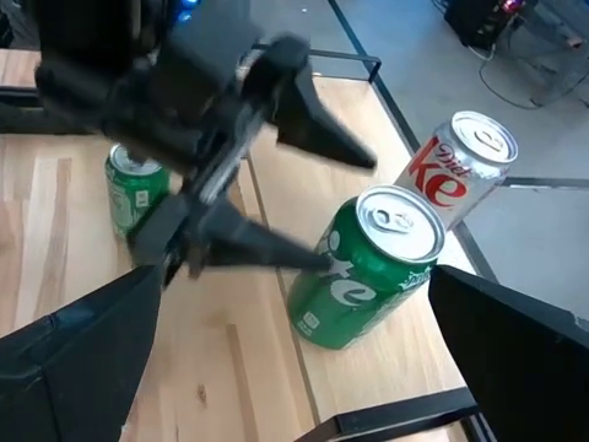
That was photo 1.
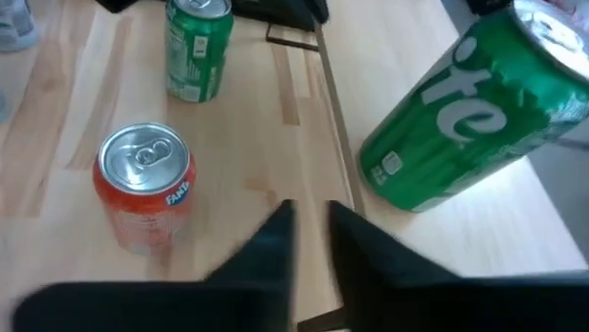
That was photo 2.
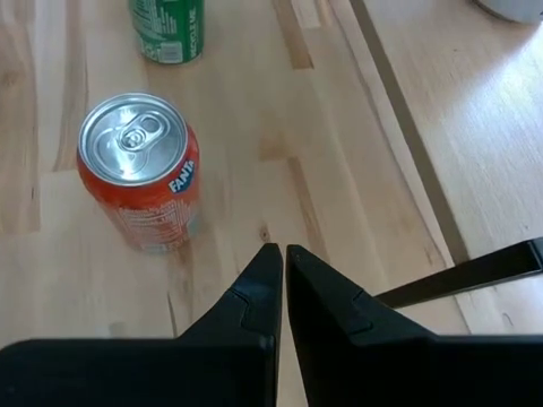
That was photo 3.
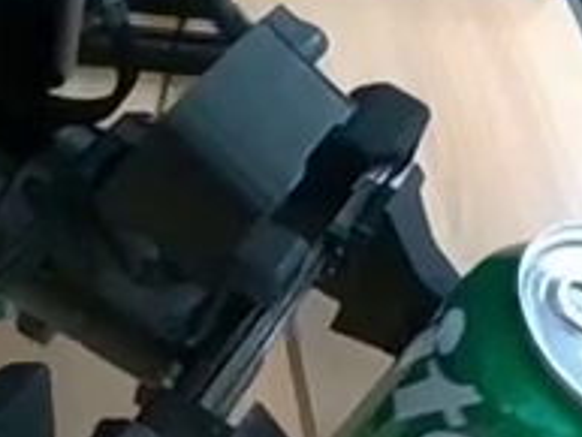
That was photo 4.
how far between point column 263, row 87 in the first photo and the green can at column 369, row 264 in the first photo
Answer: 13.4cm.
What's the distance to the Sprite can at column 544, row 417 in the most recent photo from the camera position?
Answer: 20.3cm.
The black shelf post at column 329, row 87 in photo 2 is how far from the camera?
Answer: 26.9cm.
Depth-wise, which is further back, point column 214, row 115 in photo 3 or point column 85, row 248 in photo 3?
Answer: Point column 214, row 115 in photo 3.
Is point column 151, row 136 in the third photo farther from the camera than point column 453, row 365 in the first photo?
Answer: No.
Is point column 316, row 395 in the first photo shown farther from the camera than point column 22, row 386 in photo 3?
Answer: Yes.
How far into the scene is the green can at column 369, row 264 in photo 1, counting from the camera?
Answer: 21.7cm.
